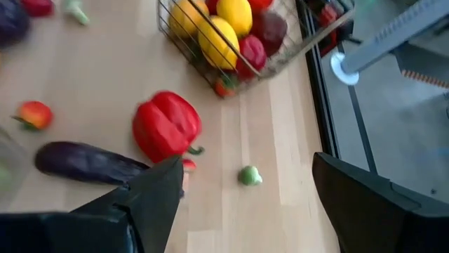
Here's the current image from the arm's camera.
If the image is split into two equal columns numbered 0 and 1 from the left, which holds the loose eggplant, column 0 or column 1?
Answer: Column 0
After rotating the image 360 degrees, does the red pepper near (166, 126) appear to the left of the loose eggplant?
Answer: No
